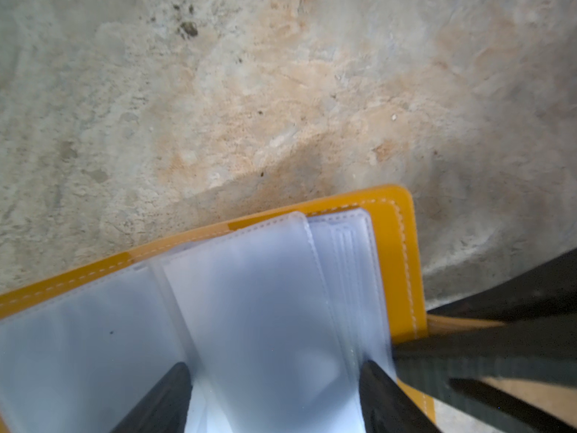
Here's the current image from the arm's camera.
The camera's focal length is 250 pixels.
Input: Quick check: how far is the surface at 64,123 from the surface at 490,17, in millimeters? Just the number.
Output: 156
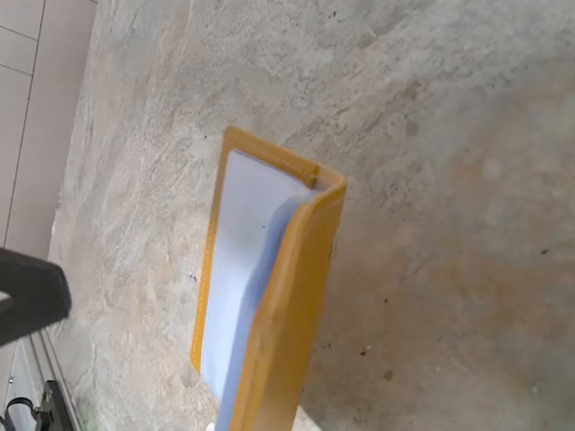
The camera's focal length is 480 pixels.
Input: Quick check: how far is the surface at 185,6 from the surface at 551,227, in millimeters? Just the number.
Output: 298
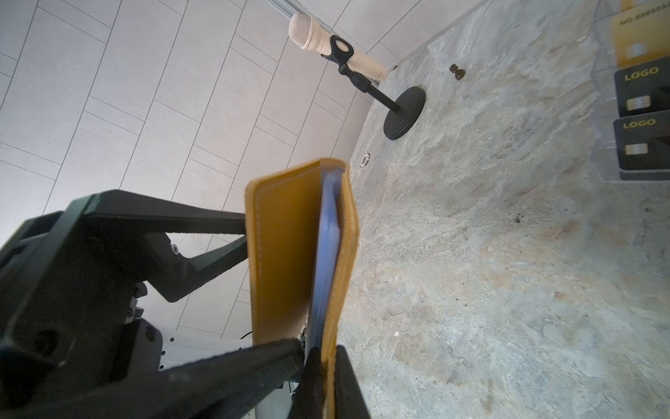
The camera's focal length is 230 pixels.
Input: Quick check: how far is the surface at 343,71 from the surface at 307,82, in millimeters? Just the number.
Output: 276
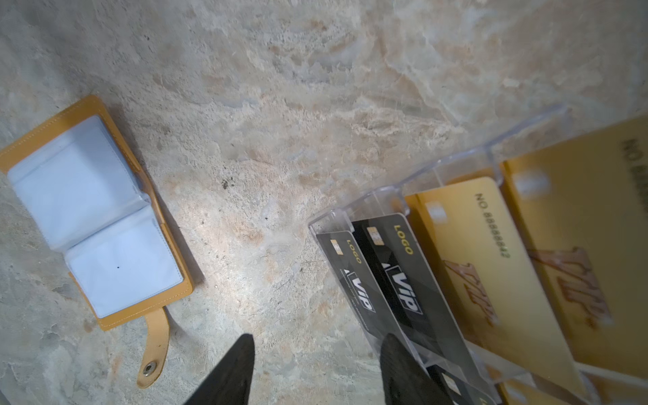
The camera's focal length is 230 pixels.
Input: Quick check: how far is the surface at 284,203 from the surface at 474,201, in millimeters? Just the number.
Output: 132
